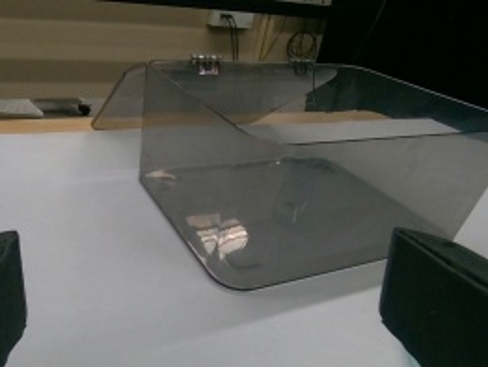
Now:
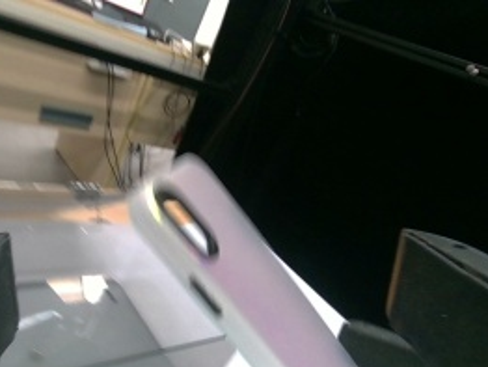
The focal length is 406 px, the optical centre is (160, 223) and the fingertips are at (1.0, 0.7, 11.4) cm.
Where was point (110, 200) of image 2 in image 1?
[323, 70]
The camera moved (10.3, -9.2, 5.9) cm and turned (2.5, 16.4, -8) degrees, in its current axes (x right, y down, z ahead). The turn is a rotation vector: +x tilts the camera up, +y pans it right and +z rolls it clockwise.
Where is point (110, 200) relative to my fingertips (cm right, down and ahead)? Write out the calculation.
Match in image 1: (323, 70)
Lens distortion: small
Corrected for the turn = (323, 70) rotated by (-2.5, -16.4, 8) degrees = (214, 115)
Parallax in x = 214 - 110 = 104 px
Pixels from centre = 214 - 160 = 54 px
Depth = (focal length · move right - pixels from centre · move ahead) / parallax = (406 · 10.3 - 54 · 5.9) / 104 = (4181.8 - 318.6) / 104 = 3863.2 / 104 = 37.1 cm
Right of the camera = (x - centre x) · depth / focal length = (110 - 160) · 37.1 / 406 = -4.6 cm
Down from the camera = (y - centre y) · depth / focal length = (200 - 223) · 37.1 / 406 = -2.1 cm
From the fingertips = (right, down, depth) - fingertips = (-4.6, -2.1, 37.1) - (1.0, 0.7, 11.4) = (-5.6, -2.8, 25.7) cm
Between the fingers? no
